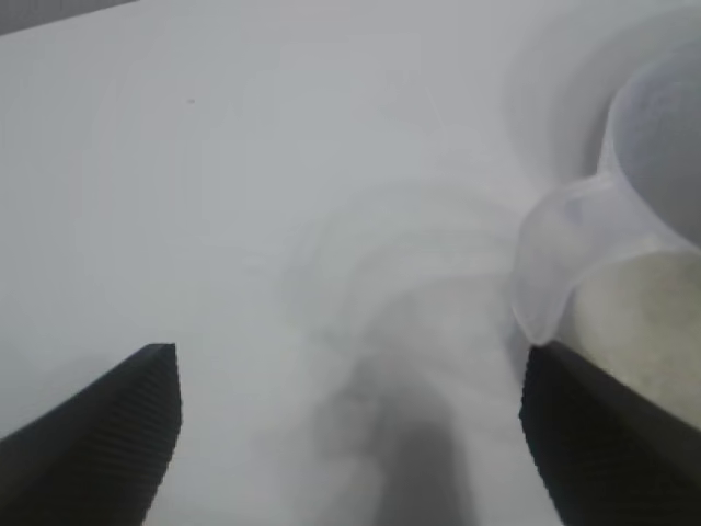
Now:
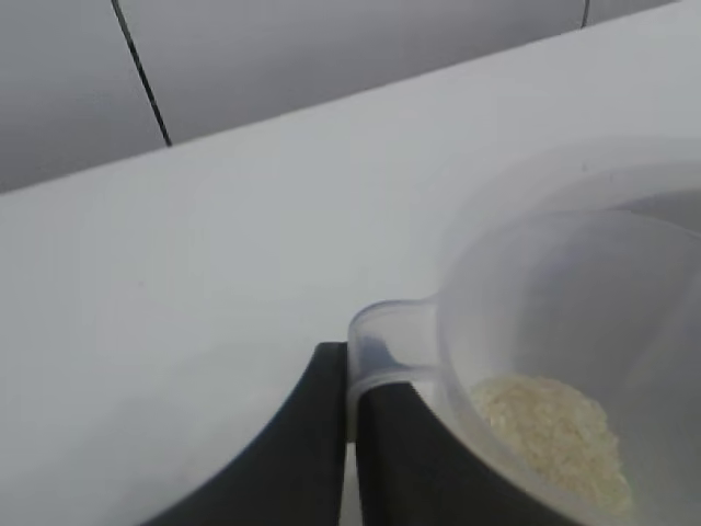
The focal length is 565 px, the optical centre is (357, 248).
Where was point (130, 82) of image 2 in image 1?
out of view
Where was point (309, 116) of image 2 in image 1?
out of view
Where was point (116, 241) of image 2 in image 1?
[157, 70]
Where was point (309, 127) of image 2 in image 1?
out of view
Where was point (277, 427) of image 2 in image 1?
on the gripper
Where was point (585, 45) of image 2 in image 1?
out of view
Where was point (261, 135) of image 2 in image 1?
out of view
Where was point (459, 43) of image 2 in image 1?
out of view
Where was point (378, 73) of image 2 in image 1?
out of view
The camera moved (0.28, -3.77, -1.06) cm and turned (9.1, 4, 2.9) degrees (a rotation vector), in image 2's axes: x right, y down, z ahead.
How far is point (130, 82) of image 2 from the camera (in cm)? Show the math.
Same point in image 1: out of view, so can't triangulate
Depth by eye ≈ 40.6 cm
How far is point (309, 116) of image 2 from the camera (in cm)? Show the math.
Same point in image 1: out of view, so can't triangulate
Depth by eye ≈ 40.4 cm
